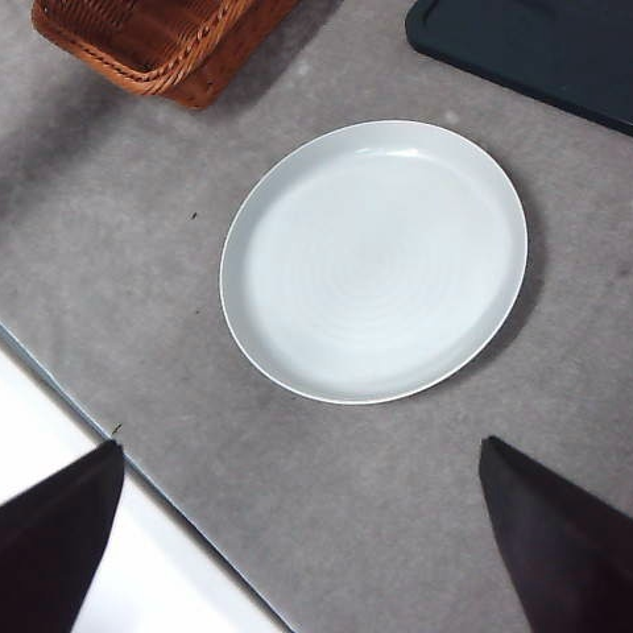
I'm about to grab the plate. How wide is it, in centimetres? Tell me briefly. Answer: The plate: about 18.3 cm.
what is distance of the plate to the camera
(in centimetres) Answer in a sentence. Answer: Its depth is about 36.6 cm.
